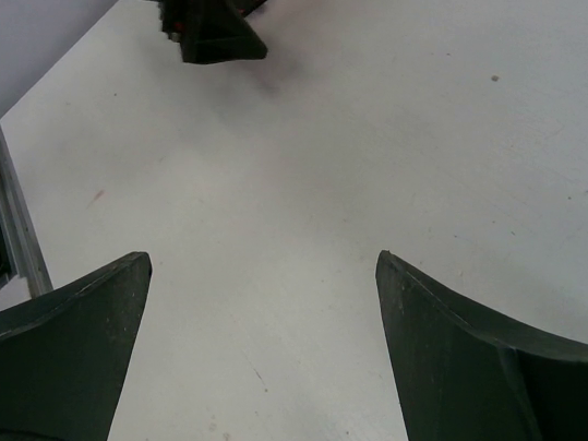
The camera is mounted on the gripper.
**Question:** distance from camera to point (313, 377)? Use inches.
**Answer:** 13.1 in

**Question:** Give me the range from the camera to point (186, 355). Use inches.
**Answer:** 15.4 in

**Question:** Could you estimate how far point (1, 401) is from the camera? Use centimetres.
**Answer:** 7.0 cm

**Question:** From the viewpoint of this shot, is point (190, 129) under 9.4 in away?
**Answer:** no

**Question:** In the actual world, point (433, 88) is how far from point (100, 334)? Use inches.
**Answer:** 14.8 in

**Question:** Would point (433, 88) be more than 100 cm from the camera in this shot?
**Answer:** no

